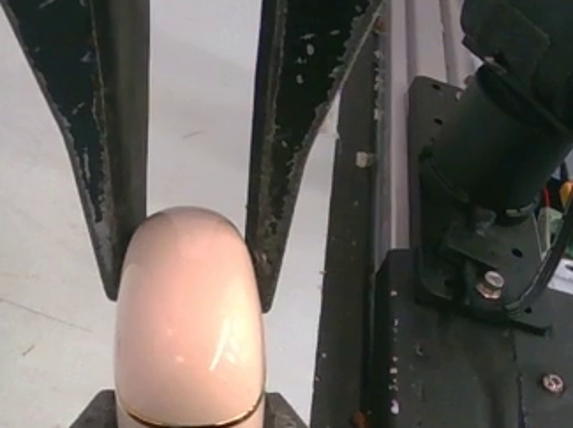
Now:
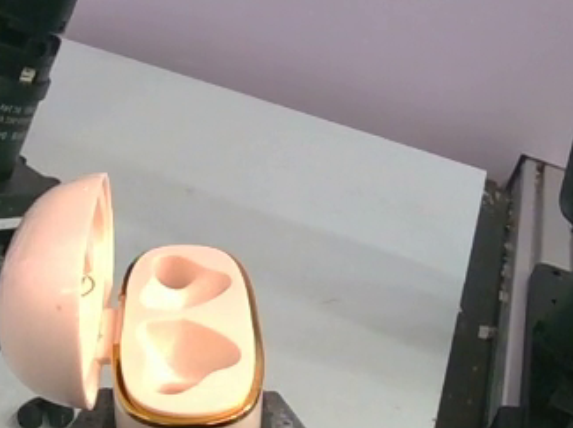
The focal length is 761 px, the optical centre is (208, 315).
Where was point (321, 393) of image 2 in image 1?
hidden
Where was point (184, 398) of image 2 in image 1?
moved
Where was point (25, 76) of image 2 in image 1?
moved
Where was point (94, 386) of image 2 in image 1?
moved
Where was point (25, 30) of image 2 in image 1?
moved
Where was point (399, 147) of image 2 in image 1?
out of view
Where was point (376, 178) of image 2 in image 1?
out of view
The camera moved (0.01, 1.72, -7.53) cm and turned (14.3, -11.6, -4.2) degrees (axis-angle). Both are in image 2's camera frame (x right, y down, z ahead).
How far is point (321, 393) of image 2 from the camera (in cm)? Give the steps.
In image 1: hidden, so can't triangulate
Depth by eye ≈ 41.4 cm
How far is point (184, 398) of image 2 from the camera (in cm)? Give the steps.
In image 1: it moved, so can't triangulate
Depth by eye ≈ 10.6 cm
